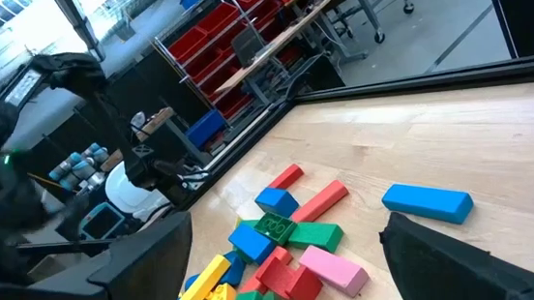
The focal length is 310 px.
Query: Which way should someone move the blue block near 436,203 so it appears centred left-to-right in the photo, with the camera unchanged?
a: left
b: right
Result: a
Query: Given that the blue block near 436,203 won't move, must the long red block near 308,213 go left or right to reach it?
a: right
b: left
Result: a
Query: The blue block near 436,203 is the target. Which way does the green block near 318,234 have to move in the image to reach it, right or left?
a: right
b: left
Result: a
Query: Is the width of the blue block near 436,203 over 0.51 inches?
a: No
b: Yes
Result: b
